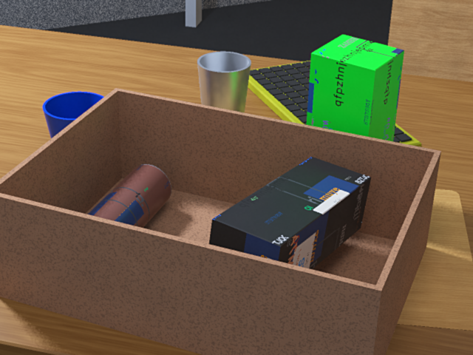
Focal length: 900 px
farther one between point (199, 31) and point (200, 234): point (199, 31)
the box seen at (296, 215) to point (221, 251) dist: 10.4 cm
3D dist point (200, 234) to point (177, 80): 42.7 cm
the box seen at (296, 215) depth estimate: 84.0 cm
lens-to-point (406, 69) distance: 222.3 cm
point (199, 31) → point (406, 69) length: 149.0 cm
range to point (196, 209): 104.5 cm
